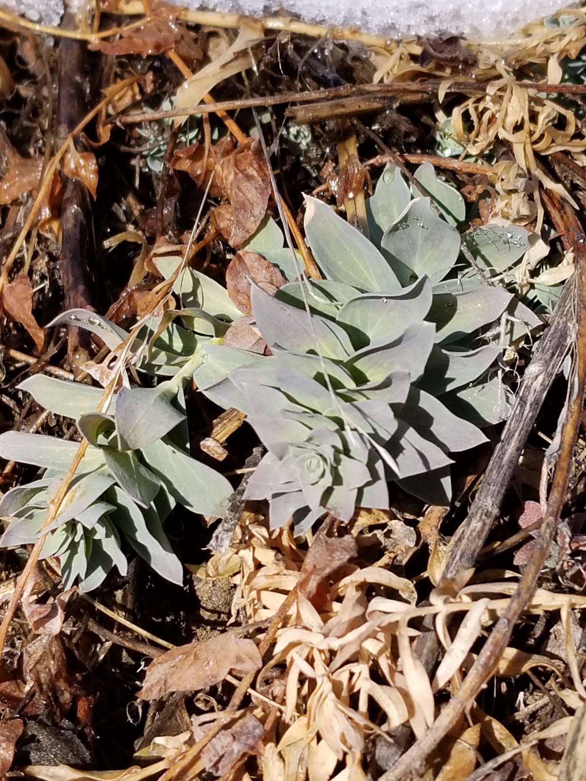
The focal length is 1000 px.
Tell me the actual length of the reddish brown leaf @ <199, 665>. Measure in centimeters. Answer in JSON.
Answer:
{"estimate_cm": 2.4}
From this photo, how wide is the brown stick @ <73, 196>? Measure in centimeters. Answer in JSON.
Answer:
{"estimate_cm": 0.6}
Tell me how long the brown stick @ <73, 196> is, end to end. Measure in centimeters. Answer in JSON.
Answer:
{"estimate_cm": 8.4}
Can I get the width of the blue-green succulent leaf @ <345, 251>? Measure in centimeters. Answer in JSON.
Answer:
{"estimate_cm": 1.1}
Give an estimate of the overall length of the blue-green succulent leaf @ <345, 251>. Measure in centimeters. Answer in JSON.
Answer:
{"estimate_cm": 2.3}
